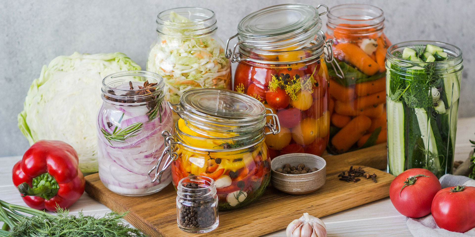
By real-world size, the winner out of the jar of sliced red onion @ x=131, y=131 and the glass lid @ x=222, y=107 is the jar of sliced red onion.
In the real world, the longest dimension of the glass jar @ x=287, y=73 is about 0.197 m.
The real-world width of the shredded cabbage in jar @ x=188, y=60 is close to 0.112 m.
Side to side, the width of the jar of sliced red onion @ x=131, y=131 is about 0.093 m.
